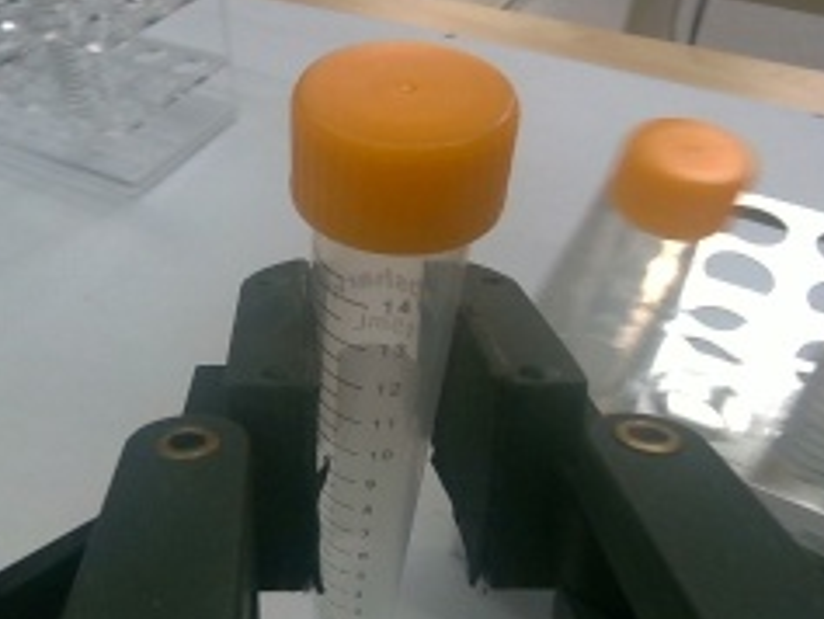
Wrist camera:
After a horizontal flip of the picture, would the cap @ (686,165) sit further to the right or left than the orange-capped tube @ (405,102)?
Left
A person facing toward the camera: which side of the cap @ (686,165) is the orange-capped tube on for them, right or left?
Right
